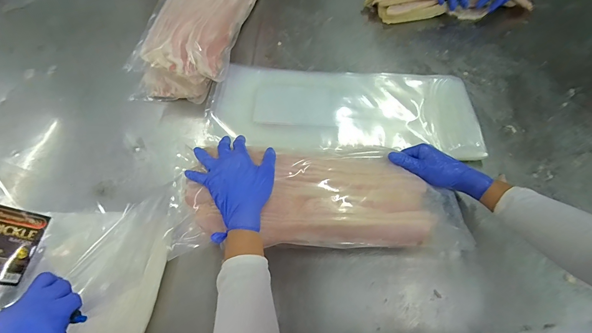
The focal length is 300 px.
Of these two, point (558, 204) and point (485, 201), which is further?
point (485, 201)

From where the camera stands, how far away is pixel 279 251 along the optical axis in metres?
0.494

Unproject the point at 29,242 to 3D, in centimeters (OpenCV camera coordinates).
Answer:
(-36.0, 10.3, 40.3)

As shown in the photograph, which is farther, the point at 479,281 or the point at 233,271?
the point at 479,281

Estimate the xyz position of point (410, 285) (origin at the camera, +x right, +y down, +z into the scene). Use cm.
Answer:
(17.8, 18.5, 46.8)

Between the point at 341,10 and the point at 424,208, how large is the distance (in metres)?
0.561

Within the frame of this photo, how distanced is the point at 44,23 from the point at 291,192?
89.5cm

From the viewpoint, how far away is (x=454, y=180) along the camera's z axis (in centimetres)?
46.1

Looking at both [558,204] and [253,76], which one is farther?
[253,76]

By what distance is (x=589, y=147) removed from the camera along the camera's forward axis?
1.872 feet

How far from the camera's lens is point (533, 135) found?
0.577 meters

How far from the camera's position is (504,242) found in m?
0.480

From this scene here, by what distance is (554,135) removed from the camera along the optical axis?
579mm

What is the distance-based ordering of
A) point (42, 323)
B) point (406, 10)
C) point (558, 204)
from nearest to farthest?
point (42, 323), point (558, 204), point (406, 10)

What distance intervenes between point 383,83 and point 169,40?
1.479ft

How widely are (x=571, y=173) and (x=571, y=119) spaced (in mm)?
118

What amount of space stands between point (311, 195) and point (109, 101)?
0.594 m

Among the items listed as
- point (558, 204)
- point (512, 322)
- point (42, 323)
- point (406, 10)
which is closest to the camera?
point (42, 323)

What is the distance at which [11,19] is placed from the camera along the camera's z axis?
830 millimetres

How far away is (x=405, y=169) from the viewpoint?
1.610ft

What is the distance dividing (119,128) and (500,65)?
0.828 m

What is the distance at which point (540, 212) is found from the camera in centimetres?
38.0

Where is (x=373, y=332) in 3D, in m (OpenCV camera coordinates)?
(0.113, 0.243, 0.438)
